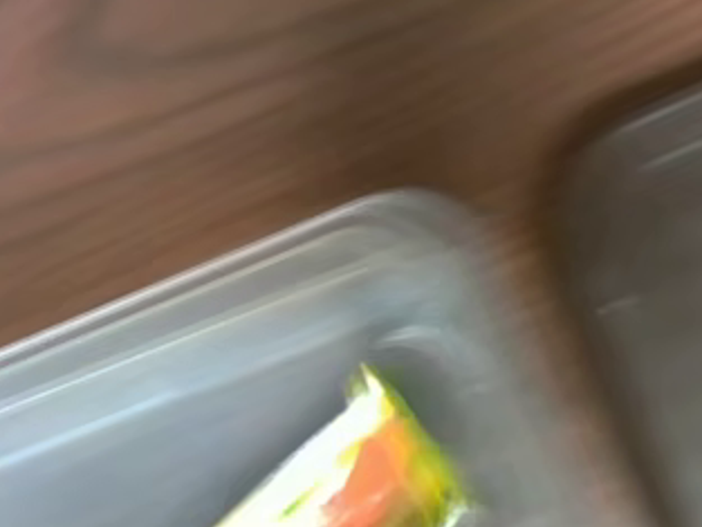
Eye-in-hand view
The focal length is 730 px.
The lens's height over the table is 235 mm.
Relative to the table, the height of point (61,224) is 0 mm.
